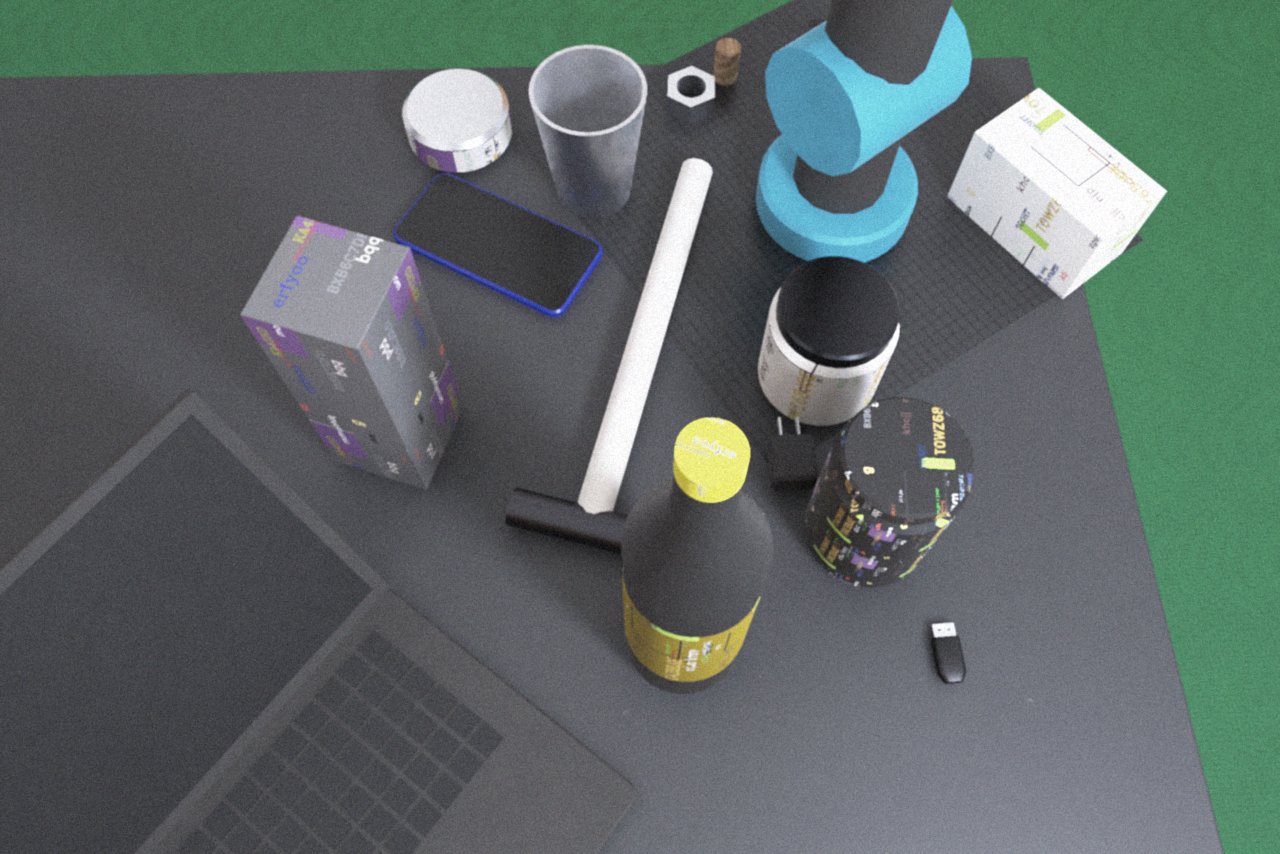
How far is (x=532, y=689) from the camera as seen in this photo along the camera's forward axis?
0.676 m

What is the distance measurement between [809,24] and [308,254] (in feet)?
1.788

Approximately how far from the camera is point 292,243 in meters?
0.581

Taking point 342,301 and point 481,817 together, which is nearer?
point 342,301

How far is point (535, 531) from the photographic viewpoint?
27.81 inches

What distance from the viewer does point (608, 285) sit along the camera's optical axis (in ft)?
2.647

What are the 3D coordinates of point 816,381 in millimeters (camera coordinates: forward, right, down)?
(693, 117, -30)

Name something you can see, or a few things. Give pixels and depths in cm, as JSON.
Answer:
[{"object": "box", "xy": [1052, 192], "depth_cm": 74.8}, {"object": "plug", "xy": [948, 653], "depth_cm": 67.6}]

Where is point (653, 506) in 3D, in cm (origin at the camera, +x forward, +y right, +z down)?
(49.6, 0.6, 3.8)

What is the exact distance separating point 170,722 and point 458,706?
16.6cm

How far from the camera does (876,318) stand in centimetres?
68.0

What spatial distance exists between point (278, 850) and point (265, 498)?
0.211m

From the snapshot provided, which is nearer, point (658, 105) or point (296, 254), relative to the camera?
point (296, 254)

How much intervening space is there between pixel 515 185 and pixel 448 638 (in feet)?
1.228

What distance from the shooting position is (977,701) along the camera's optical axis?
67.3 cm

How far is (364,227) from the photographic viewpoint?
32.66 inches

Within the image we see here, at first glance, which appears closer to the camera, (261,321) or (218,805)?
(261,321)

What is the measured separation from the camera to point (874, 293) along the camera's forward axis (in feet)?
2.258
